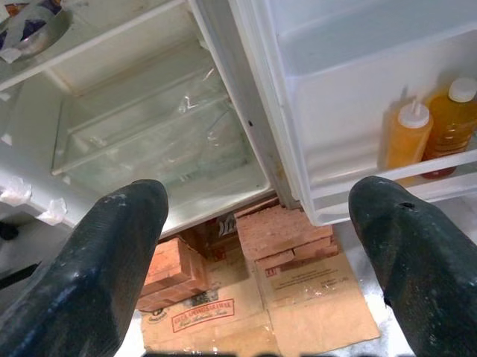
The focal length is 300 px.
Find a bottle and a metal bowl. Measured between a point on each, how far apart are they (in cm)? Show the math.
Bottle: at (455, 109), depth ≈ 43.0 cm
Metal bowl: at (39, 41), depth ≈ 45.6 cm
Difference across the image ≈ 62.8 cm
Depth difference = 45.6 - 43.0 = 2.6 cm
Distance = sqrt(difference across the image^2 + depth difference^2) = sqrt(62.8^2 + 2.6^2) = 62.9 cm
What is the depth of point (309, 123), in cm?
47.5
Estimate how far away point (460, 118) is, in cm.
43.5
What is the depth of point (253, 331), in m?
0.774
